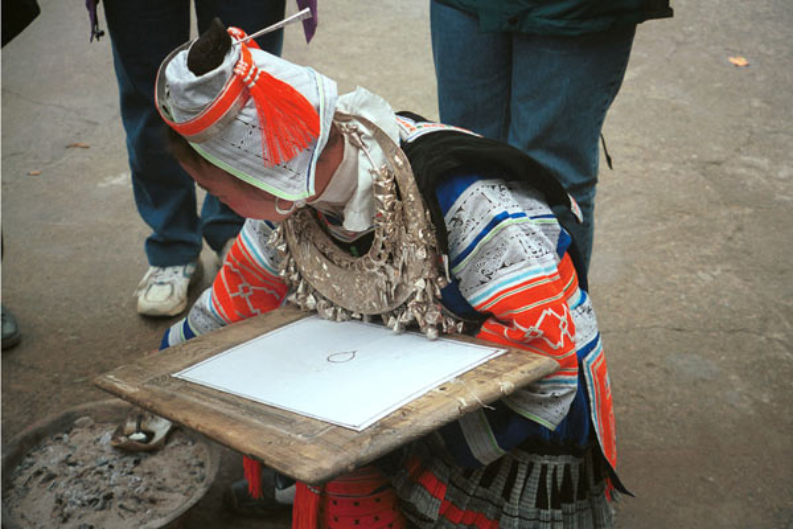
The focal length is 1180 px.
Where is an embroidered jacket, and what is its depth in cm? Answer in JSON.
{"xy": [488, 287], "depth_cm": 134.9}
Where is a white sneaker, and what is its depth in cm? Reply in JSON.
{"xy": [167, 288], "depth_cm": 222.9}
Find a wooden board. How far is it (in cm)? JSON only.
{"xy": [300, 431], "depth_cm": 120.5}
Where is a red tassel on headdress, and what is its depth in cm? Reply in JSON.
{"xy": [276, 109], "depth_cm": 128.4}
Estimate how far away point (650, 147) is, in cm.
296.7
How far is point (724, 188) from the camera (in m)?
2.698
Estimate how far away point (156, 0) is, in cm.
195.9
